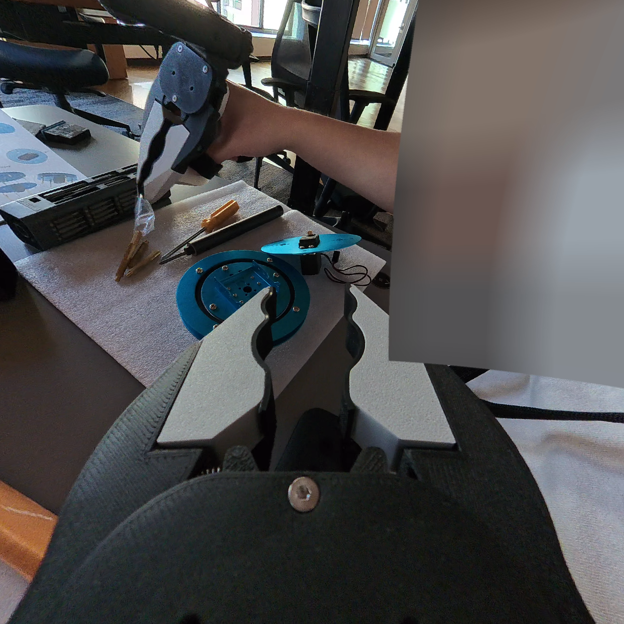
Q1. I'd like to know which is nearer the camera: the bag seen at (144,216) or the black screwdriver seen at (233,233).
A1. The bag.

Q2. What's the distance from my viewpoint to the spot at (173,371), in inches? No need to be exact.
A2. 3 in.

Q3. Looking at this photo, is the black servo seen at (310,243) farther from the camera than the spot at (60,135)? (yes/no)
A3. No.

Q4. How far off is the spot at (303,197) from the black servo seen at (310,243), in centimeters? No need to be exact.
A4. 60 cm.

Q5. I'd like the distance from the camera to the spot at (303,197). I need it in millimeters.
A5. 818 mm.

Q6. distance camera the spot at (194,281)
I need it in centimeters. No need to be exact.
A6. 24 cm.

